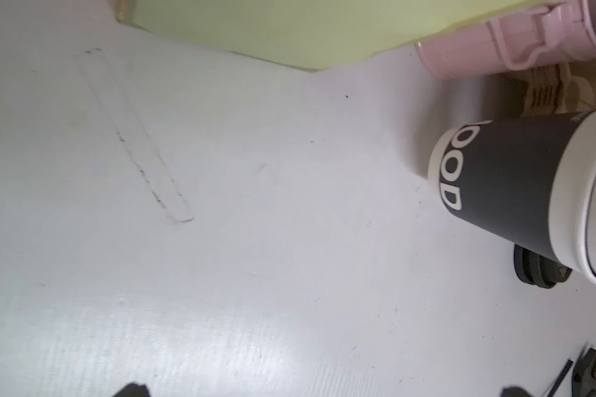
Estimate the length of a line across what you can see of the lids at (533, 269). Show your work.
Physical span: about 6.0 cm
Opposite edges: (513, 260), (563, 282)
Span in pixels = sqrt((563 - 513)^2 + (282 - 260)^2) = 55 px
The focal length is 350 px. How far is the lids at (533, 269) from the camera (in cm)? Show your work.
Distance from the camera = focal length * physical span / span in pixels = 350 * 6.0 / 55 = 38.2 cm
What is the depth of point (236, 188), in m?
0.213
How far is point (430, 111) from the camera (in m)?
0.290
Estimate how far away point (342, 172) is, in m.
0.253
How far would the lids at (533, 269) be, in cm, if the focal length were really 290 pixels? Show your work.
Distance from the camera = focal length * physical span / span in pixels = 290 * 6.0 / 55 = 31.6 cm
